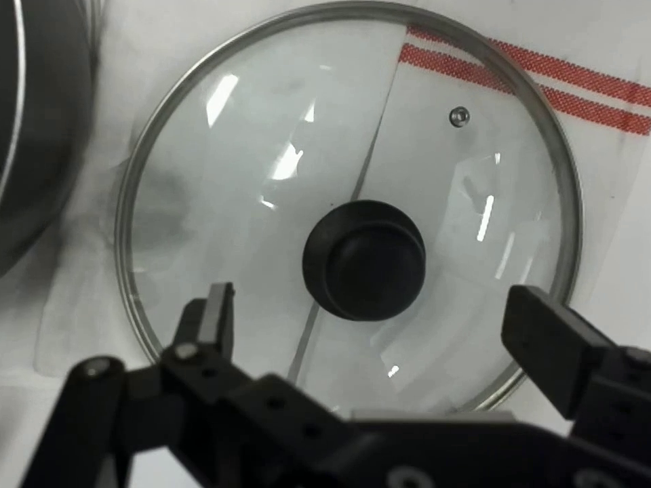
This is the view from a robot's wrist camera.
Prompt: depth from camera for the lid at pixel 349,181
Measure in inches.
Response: approx. 10.7 in

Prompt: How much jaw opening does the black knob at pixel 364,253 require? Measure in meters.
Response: approx. 0.060 m

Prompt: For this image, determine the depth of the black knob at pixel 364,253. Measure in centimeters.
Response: approx. 23.7 cm

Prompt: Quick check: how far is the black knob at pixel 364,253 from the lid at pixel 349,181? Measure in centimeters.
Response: approx. 5.2 cm

